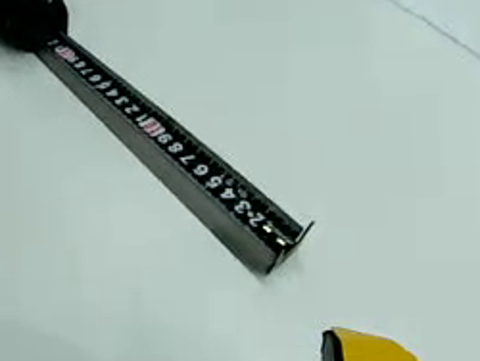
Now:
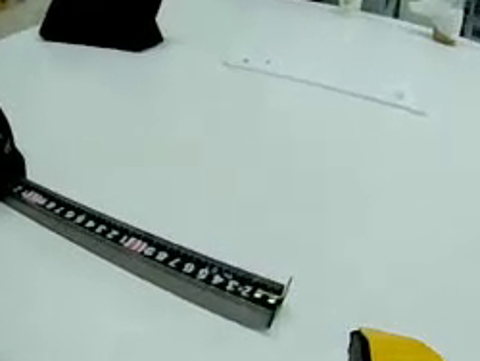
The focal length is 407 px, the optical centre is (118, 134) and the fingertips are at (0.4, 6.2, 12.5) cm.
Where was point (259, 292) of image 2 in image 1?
[270, 226]
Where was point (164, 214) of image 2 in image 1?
[200, 103]
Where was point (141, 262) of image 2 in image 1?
[151, 149]
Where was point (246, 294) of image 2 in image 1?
[255, 224]
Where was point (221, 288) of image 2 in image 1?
[229, 207]
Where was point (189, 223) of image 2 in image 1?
[224, 121]
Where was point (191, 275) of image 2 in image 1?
[200, 180]
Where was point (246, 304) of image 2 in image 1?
[251, 236]
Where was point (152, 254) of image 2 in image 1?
[166, 143]
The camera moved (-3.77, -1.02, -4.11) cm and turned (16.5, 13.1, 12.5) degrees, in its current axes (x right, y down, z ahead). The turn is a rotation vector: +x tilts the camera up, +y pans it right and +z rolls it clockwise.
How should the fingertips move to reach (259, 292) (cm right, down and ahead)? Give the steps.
Match in image 1: (270, 226)
Lens distortion: too large to triangulate
Depth ≈ 21.0 cm
Right of the camera ≈ 8.0 cm
Down from the camera ≈ 9.0 cm
From the fingertips = (right, down, depth) − fingertips = (8.0, 9.0, 21.0) − (0.4, 6.2, 12.5) = (7.6, 2.8, 8.5) cm
Between the fingers? no
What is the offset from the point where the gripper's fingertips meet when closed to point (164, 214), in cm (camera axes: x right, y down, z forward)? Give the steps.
Match in image 1: (200, 103)
Lens distortion: small
With the camera's turn undone = (200, 103) rotated by (-16.5, -13.1, -12.5) degrees = (111, 214)
Shift in x = 111 − 164 = -53 px
Pixels from centre = 111 − 118 = -7 px
Depth = (focal length × move right − pixels from centre × move ahead) ÷ shift = (407 × (-3.77) − (-7) × (-4.11)) ÷ (-53) = (-1534.39 − 28.77) ÷ (-53) = -1563.16 ÷ (-53) = 29.5 cm
Right of the camera = (x − centre x) × depth ÷ focal length = (164 − 118) × 29.5 ÷ 407 = 3.3 cm
Down from the camera = (y − centre y) × depth ÷ focal length = (214 − 134) × 29.5 ÷ 407 = 5.8 cm
From the fingertips = (right, down, depth) − fingertips = (3.3, 5.8, 29.5) − (0.4, 6.2, 12.5) = (2.9, -0.4, 17.0) cm
Between the fingers? no
